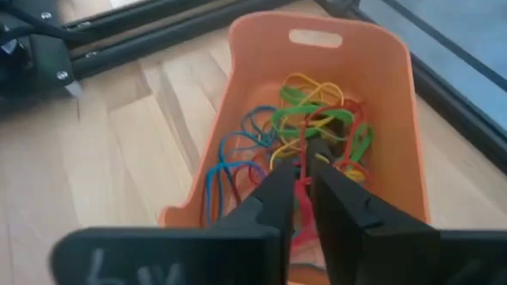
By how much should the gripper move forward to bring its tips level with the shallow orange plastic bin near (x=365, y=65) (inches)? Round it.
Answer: 6 in
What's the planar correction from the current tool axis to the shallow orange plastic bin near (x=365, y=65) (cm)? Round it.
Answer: 7 cm to the right, 2 cm up
